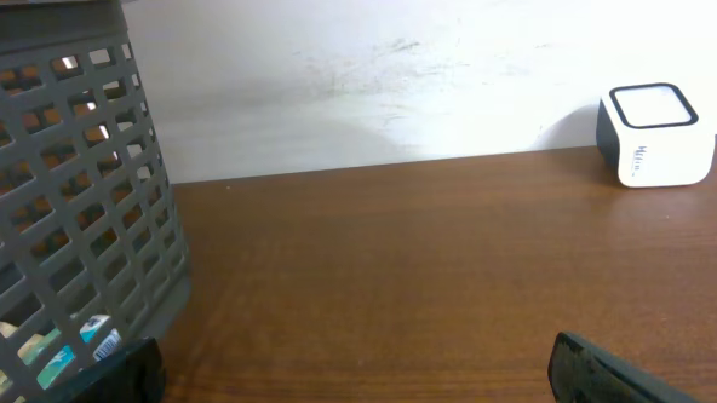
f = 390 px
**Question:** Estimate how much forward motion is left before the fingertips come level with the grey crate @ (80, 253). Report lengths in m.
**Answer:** 0.151

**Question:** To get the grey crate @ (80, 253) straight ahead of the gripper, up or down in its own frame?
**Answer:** down

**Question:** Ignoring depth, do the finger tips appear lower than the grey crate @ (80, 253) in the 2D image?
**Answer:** yes

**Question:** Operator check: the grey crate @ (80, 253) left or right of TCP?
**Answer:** left

